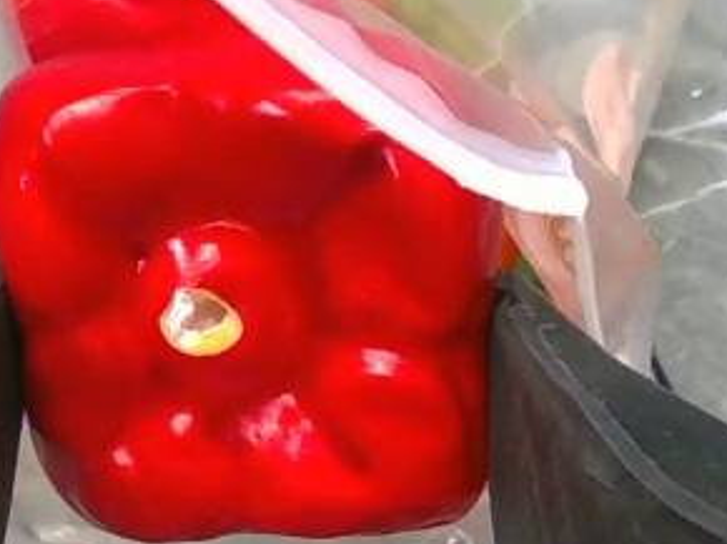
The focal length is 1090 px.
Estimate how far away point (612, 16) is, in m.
0.348
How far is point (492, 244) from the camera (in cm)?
13.1
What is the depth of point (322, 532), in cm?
13.6
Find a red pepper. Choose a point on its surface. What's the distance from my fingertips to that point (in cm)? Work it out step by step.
Where the fingertips would meet: at (258, 292), depth ≈ 14.9 cm
Red pepper: at (246, 259), depth ≈ 13.2 cm
Forward = object depth - fingertip depth = 13.2 - 14.9 = -1.7 cm
Right of the fingertips ≈ -0.1 cm
Down from the fingertips ≈ -0.6 cm
Total distance = √(forward² + right² + down²) = √((-1.7)² + (-0.1)² + (-0.6)²) = 1.8 cm
